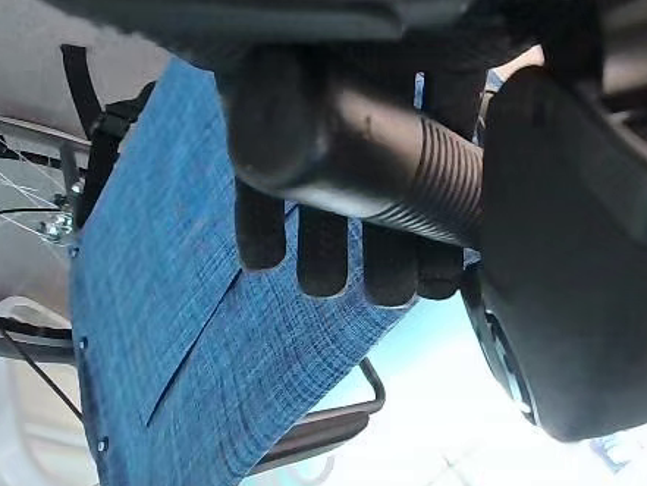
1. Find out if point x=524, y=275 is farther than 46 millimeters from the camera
yes
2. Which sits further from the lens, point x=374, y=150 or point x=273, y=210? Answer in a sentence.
Of the pair point x=273, y=210 and point x=374, y=150, the one farther out is point x=273, y=210.
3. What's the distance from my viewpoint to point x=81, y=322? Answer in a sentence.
In camera coordinates, point x=81, y=322 has a depth of 528 millimeters.
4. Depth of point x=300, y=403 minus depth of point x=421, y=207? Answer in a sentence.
With point x=421, y=207 set to zero depth, point x=300, y=403 sits at 170 millimeters.
